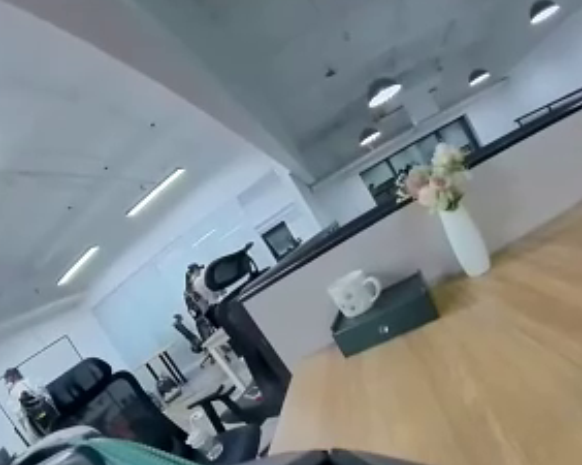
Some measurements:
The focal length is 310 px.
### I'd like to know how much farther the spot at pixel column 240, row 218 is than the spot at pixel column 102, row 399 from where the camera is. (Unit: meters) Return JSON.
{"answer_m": 3.87}

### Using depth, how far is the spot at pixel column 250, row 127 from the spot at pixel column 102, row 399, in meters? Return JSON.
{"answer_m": 2.39}

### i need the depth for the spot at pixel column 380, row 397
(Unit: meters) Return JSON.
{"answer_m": 0.45}

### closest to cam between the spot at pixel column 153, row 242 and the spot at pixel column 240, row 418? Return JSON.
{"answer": "spot at pixel column 240, row 418"}

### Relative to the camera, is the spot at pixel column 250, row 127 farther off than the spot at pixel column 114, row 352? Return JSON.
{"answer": false}

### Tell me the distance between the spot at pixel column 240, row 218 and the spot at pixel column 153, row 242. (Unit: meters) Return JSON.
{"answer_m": 1.51}

